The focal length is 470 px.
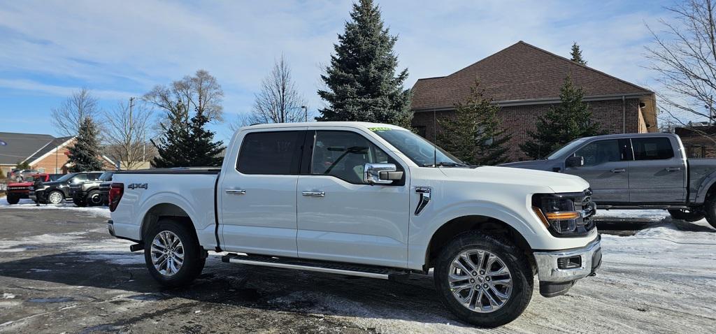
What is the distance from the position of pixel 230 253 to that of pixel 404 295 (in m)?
2.12

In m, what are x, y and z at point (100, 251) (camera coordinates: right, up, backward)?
(-4.64, -1.52, -8.48)

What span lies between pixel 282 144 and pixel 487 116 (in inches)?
645

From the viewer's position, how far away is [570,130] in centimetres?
1914

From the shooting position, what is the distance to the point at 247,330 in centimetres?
412

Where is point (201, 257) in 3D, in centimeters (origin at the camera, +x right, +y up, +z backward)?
(-189, -109, -569)

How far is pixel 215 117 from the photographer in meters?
60.0

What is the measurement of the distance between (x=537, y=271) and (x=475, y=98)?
17135mm

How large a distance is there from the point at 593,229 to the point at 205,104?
59.1 meters

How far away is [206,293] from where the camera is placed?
541 centimetres

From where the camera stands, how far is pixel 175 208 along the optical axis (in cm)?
586

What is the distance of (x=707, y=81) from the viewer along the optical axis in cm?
1270

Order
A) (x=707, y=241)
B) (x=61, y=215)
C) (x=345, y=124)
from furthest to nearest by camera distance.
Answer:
(x=61, y=215)
(x=707, y=241)
(x=345, y=124)

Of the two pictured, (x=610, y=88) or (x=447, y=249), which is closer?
(x=447, y=249)

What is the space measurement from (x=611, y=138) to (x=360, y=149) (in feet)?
23.1

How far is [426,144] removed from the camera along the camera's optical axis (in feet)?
17.7

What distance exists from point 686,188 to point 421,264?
7382 mm

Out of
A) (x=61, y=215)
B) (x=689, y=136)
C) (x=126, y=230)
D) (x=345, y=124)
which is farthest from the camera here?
(x=689, y=136)

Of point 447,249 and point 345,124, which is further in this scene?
point 345,124

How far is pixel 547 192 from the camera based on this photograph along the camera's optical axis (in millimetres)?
4004

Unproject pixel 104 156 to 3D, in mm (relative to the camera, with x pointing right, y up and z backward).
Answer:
(-22899, 979, -42594)

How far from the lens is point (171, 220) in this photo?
19.1 ft

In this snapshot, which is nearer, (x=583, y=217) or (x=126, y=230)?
(x=583, y=217)
